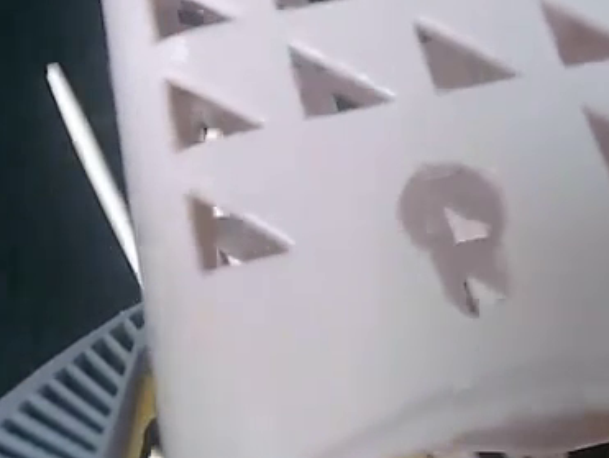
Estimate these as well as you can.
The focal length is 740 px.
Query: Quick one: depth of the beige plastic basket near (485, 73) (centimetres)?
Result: Around 13.3 centimeters
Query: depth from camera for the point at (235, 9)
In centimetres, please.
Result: Around 13.7 centimeters
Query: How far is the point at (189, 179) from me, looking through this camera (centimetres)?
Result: Around 12.5 centimeters
